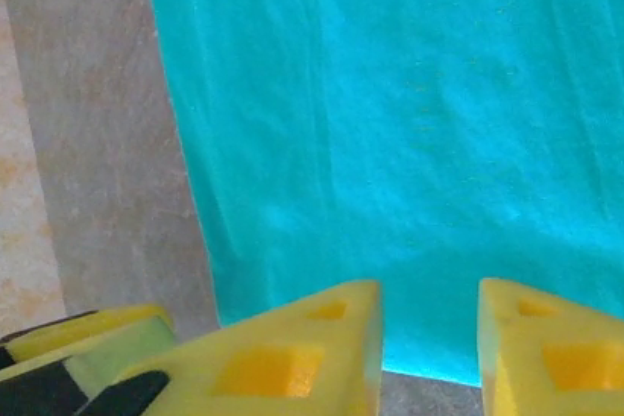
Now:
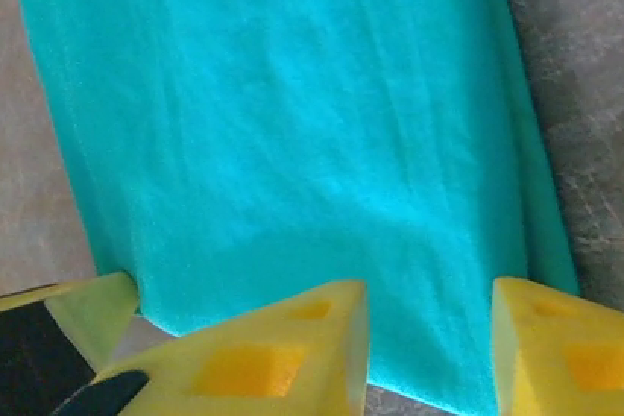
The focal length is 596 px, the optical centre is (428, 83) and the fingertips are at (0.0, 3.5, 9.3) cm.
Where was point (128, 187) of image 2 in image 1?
[264, 210]
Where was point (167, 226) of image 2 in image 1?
[308, 247]
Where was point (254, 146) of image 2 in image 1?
[420, 175]
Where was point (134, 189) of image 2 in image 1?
[271, 212]
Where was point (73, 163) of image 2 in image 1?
[201, 186]
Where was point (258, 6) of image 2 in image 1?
[435, 46]
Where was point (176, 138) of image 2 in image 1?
[325, 166]
